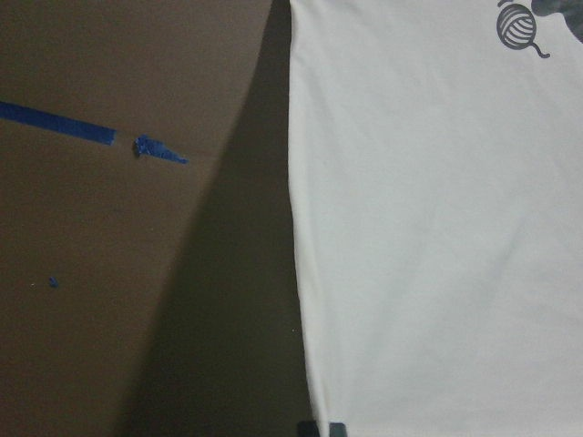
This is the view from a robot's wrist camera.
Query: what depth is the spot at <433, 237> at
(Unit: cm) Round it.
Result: 29
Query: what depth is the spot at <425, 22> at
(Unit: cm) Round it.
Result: 28
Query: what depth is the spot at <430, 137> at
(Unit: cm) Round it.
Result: 29
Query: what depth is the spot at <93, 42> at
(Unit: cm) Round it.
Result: 25
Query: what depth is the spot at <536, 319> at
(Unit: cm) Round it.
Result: 31
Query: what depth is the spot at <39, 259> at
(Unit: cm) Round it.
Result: 26
